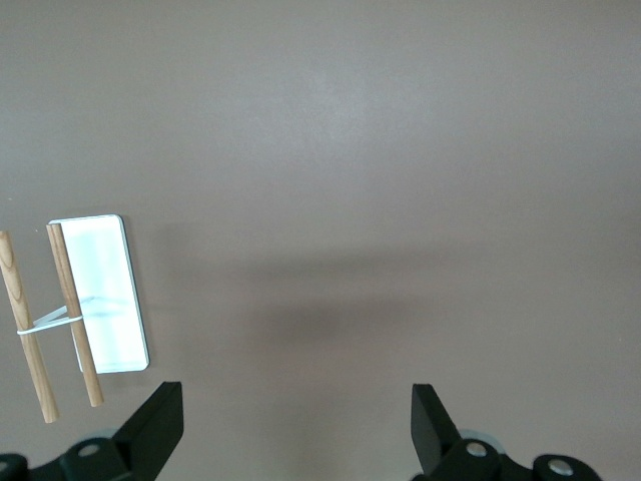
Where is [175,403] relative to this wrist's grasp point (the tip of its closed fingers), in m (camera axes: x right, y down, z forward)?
(-0.045, -0.003, -0.019)

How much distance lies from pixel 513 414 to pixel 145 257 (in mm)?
599

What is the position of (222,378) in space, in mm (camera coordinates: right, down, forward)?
(-154, 204, 592)

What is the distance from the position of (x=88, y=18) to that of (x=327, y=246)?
0.435m

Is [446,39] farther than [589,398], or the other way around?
[589,398]

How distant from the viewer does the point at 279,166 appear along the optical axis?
0.532 meters

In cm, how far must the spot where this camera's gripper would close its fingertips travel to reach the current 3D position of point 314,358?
43.1

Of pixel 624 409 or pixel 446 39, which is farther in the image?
pixel 624 409

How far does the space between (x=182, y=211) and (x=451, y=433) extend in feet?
1.654

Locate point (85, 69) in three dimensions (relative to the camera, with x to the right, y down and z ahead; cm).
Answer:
(-32.0, -23.6, 51.7)

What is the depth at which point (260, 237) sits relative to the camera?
55.1 centimetres

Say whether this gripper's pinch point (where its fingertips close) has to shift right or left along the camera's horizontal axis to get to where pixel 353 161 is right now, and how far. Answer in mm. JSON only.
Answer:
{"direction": "right", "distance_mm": 50}

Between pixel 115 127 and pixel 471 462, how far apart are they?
581 millimetres

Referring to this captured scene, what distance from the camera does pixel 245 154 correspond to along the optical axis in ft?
1.740

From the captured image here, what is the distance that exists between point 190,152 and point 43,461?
1.843 feet

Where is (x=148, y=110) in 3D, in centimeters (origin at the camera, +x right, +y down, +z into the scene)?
(-23.8, -18.2, 52.4)

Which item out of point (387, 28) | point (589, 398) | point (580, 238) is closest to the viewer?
point (387, 28)

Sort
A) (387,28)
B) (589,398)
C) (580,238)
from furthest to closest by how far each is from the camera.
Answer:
(589,398)
(580,238)
(387,28)

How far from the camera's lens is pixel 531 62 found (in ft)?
1.630

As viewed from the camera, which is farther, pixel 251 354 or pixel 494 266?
pixel 251 354

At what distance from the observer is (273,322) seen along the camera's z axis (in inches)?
22.56

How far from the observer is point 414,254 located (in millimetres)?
547

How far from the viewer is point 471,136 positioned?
0.516 meters

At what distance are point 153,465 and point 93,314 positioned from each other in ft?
1.768

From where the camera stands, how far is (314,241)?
1.801 ft

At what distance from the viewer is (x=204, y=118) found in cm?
52.3

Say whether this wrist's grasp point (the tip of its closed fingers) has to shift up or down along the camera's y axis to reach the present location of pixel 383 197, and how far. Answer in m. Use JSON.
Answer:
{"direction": "up", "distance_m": 0.127}
